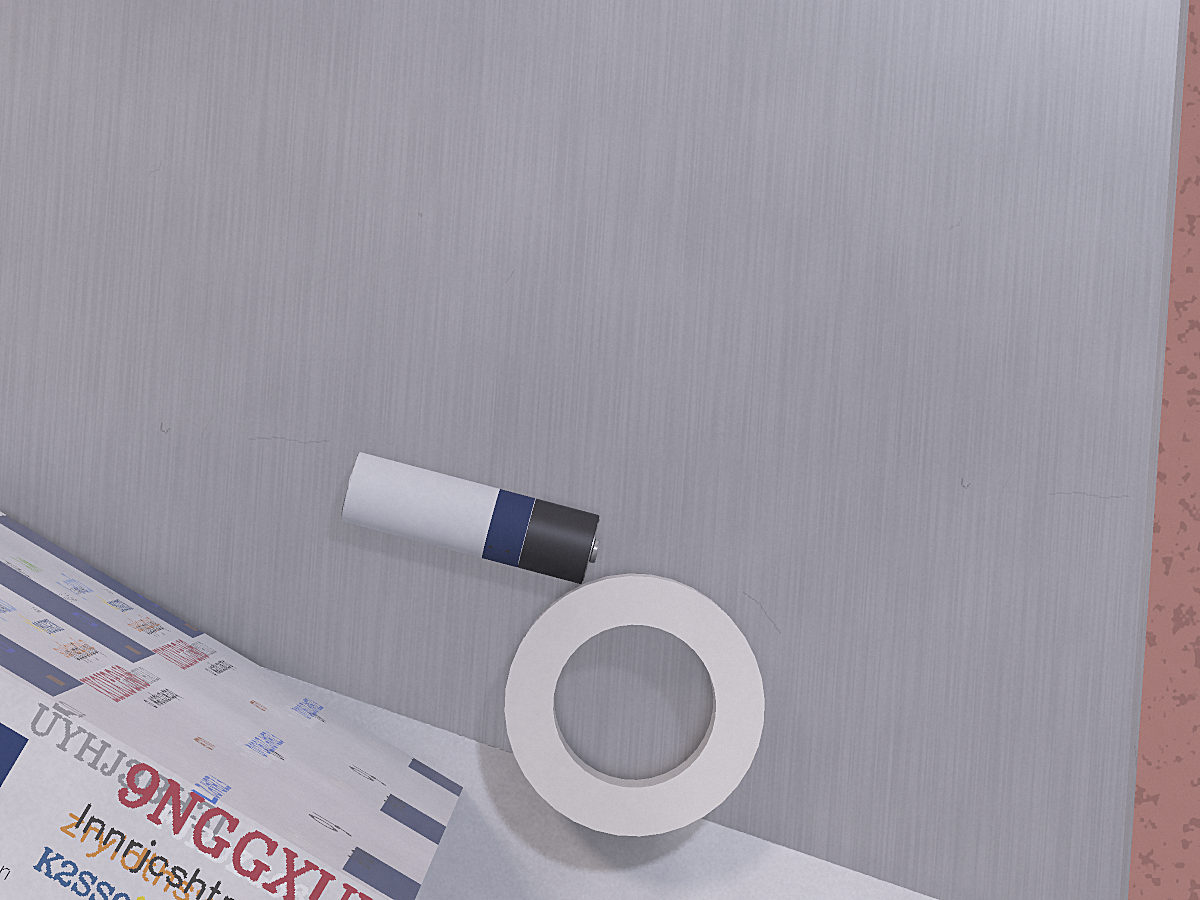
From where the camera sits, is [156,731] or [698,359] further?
[698,359]

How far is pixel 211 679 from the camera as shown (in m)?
0.695

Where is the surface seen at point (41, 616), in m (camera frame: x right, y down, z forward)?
(-0.093, 0.028, 0.640)

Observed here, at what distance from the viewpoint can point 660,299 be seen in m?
0.771

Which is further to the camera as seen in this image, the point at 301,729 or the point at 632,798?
the point at 632,798

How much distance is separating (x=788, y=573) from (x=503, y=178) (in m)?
0.098

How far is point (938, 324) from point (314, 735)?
0.521 feet

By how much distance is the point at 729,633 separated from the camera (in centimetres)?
75.0

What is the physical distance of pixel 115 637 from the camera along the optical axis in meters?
0.672

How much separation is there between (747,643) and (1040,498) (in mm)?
69

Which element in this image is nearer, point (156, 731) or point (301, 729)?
point (156, 731)

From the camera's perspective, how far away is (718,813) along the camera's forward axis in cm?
77.0

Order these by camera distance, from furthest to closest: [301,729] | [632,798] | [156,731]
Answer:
[632,798], [301,729], [156,731]

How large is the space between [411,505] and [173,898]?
0.704ft

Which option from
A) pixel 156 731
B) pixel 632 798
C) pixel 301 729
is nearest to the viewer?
pixel 156 731

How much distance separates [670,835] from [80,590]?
134 mm

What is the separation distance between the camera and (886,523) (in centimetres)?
77.1

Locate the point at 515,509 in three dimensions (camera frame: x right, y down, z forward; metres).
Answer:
(-0.017, 0.012, 0.758)

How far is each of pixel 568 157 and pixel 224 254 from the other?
7.2cm

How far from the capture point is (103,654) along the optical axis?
63.8 cm

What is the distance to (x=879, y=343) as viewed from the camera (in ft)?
2.529

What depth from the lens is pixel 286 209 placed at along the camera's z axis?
771 mm

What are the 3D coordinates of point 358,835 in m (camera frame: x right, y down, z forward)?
(-0.038, 0.061, 0.602)
